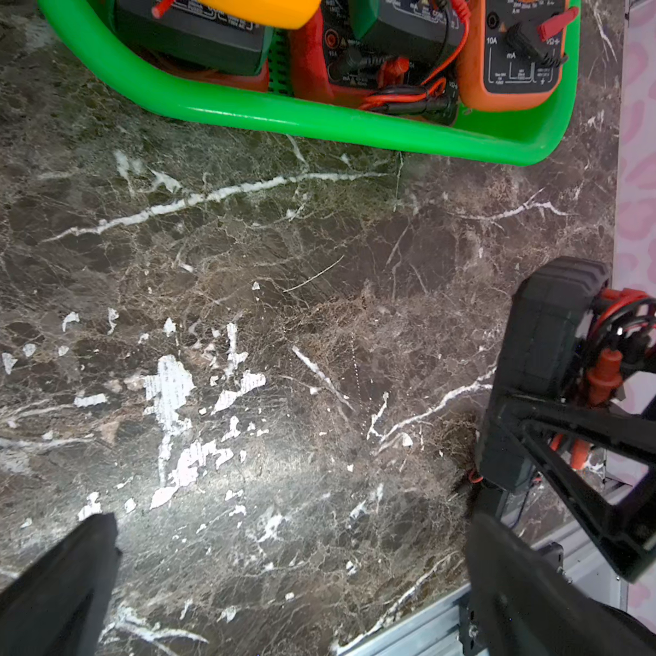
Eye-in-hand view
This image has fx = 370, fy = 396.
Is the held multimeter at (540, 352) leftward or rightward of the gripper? right
